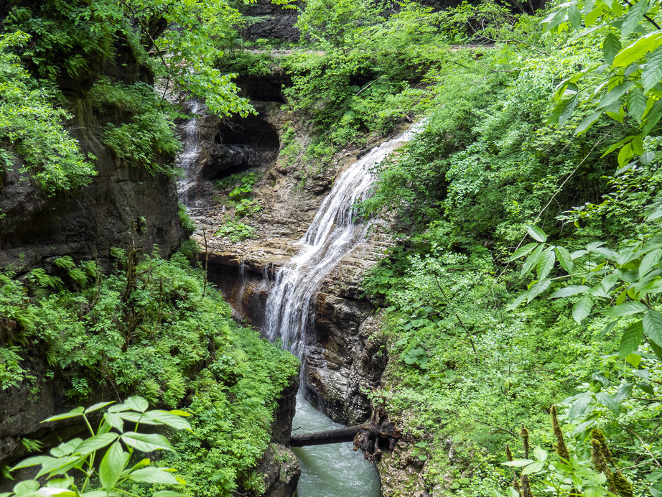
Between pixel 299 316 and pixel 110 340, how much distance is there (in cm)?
664

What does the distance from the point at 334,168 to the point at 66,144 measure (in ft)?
35.4

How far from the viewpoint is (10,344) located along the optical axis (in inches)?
185

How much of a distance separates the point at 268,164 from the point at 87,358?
14.4m

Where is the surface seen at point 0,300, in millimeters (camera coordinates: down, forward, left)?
(606, 4772, 3853)

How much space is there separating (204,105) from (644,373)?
18909mm

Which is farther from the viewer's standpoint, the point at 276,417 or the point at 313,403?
the point at 313,403

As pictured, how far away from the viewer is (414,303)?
8.88 m

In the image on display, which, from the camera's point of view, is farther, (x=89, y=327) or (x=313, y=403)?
(x=313, y=403)

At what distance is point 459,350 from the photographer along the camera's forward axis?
7.68 metres

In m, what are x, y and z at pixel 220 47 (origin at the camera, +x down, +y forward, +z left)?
(-8.40, 18.30, 4.65)

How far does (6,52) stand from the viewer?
20.5 feet

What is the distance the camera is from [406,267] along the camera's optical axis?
10.6m

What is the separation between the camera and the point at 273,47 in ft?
67.3

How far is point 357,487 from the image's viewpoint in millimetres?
7955

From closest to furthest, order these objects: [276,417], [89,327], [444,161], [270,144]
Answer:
[89,327], [276,417], [444,161], [270,144]

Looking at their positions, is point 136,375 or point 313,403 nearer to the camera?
point 136,375

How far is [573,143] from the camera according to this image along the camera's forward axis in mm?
7902

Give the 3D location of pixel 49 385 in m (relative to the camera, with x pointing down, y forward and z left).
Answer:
(1.68, 5.02, 3.46)

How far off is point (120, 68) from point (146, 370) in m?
6.28

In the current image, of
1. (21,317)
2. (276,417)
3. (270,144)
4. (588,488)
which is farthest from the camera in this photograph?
(270,144)

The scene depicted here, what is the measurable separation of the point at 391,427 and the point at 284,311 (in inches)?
205

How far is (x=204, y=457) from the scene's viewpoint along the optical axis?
5.51 meters
